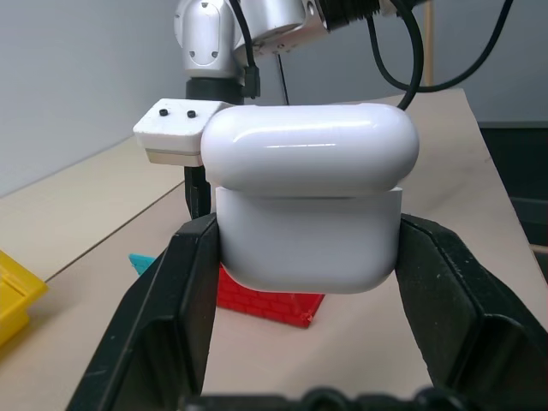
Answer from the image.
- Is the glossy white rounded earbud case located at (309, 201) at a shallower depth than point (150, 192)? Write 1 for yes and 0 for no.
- 1
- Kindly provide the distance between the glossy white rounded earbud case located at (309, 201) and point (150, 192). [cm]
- 44.8 centimeters
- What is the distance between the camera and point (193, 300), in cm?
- 6.6 centimeters
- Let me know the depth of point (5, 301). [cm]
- 23.4 centimeters
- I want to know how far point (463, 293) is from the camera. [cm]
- 6.3 centimeters
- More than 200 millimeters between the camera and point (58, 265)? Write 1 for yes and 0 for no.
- 1
